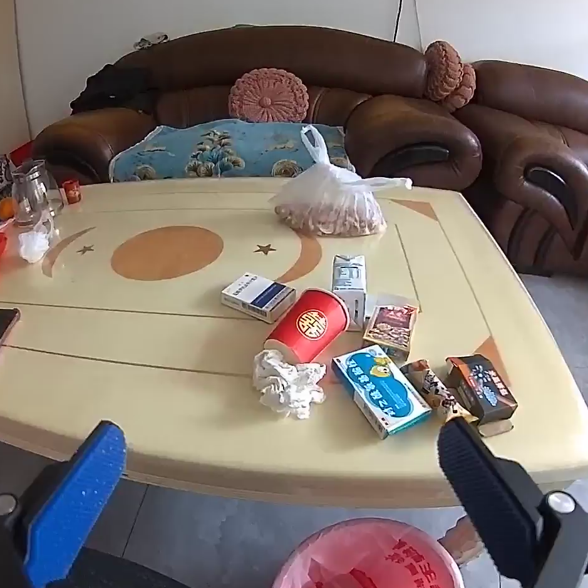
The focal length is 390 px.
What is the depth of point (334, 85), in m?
1.59
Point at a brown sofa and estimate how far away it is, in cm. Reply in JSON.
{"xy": [283, 54], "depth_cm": 153.2}
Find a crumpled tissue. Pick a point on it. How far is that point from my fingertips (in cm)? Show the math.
Where the fingertips would meet: pixel (283, 416), depth ≈ 13.1 cm
Crumpled tissue: pixel (288, 385), depth ≈ 37.2 cm
Forward = object depth - fingertip depth = 37.2 - 13.1 = 24.1 cm
Right of the fingertips ≈ 0.5 cm
Down from the fingertips ≈ 3.2 cm
Straight-line distance = √(forward² + right² + down²) = √(24.1² + 0.5² + 3.2²) = 24.3 cm
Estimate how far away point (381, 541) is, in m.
0.48
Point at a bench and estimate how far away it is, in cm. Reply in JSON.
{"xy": [171, 415], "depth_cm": 39.1}
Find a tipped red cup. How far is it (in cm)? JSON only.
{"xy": [307, 327], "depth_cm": 41.3}
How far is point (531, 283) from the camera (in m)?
1.38
